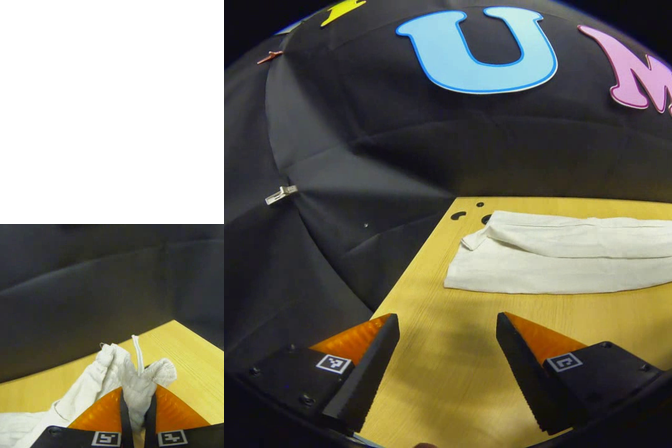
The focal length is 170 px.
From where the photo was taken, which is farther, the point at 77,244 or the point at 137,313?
the point at 137,313

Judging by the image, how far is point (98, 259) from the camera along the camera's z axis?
25.0 centimetres

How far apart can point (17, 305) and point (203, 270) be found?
16.56 inches

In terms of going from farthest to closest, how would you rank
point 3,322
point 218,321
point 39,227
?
point 218,321 > point 3,322 > point 39,227

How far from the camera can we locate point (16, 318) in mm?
270

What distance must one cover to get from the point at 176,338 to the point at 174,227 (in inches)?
12.31

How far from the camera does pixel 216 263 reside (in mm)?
343

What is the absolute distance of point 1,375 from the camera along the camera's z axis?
0.367 metres

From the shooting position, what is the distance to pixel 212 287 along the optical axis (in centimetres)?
39.9

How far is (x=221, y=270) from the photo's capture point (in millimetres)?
368

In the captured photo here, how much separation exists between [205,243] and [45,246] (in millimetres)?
341

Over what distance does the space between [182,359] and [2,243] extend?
448 mm

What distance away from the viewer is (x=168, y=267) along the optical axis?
1.005 feet

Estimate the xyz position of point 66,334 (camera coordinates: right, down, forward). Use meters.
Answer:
(-0.093, -0.002, 0.336)

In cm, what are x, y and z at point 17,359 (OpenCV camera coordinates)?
(-21.5, 6.7, 34.0)

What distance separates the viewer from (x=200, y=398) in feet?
0.914

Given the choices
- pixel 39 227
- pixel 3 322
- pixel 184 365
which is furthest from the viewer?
pixel 184 365

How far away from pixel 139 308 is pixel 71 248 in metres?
0.204

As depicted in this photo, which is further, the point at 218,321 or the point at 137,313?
the point at 218,321

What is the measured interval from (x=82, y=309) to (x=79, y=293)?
38 mm

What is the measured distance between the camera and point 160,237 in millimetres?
253

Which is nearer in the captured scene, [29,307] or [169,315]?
[29,307]

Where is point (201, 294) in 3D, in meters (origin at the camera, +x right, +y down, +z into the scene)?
(0.245, -0.125, 0.403)
